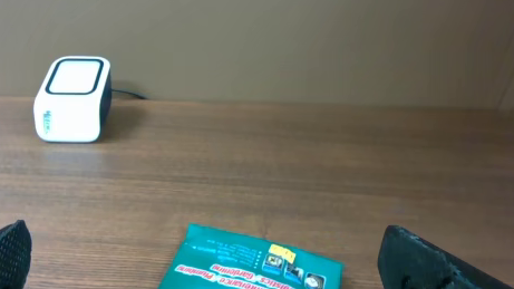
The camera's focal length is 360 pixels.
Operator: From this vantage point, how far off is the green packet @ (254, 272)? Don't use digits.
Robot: twenty-eight centimetres
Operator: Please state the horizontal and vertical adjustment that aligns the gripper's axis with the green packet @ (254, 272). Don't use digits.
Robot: four centimetres right, sixteen centimetres down
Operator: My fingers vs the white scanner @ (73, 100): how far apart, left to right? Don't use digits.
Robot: eighteen centimetres left
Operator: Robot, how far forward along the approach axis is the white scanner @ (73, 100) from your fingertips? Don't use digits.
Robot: thirty-seven centimetres
